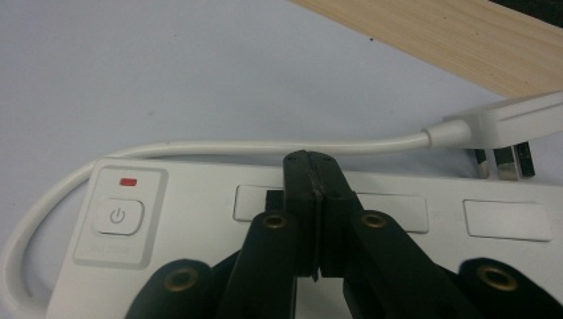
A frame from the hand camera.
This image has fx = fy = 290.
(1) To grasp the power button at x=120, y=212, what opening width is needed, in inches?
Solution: About 0.7 in, judging by the image.
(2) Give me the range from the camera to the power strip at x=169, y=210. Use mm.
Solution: Roughly 113 mm from the viewpoint.
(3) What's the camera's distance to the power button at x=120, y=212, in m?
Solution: Estimated at 0.111 m.
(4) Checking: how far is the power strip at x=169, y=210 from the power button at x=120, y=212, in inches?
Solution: Straight line: 0.7 in.
